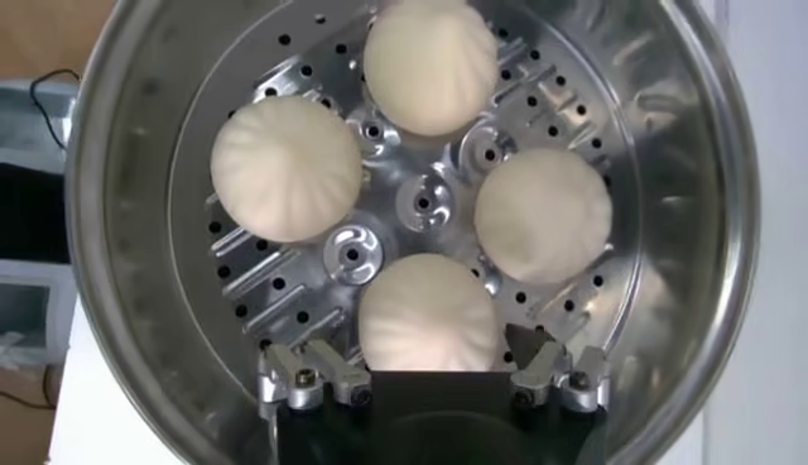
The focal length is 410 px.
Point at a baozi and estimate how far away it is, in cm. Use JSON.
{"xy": [427, 314], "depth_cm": 19.2}
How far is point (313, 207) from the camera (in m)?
0.198
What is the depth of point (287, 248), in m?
0.231
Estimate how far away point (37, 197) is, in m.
0.682
